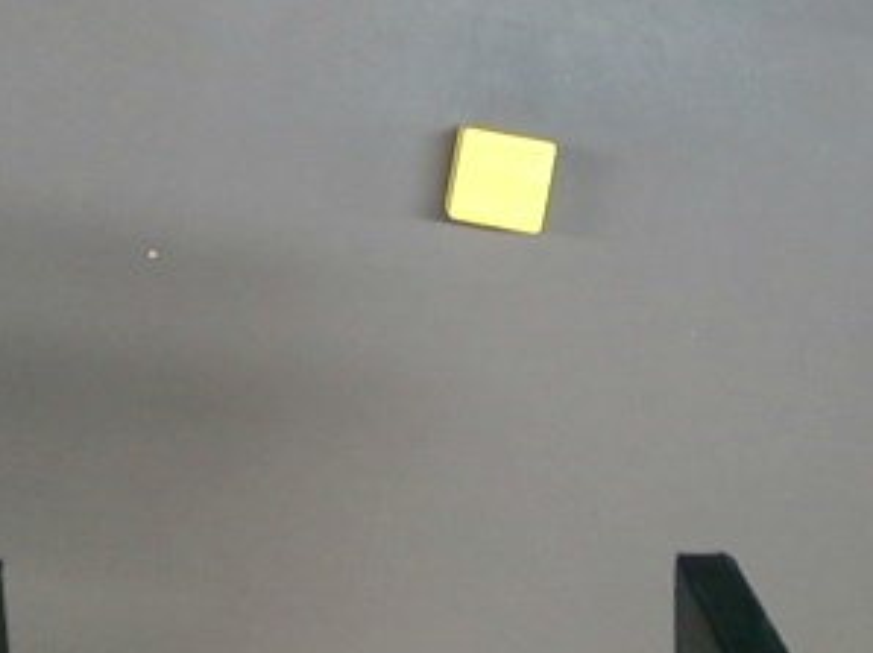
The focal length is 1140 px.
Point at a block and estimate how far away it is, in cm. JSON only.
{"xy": [502, 180], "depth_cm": 59.6}
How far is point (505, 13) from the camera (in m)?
0.638
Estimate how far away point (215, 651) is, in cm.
65.7
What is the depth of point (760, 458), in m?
0.656
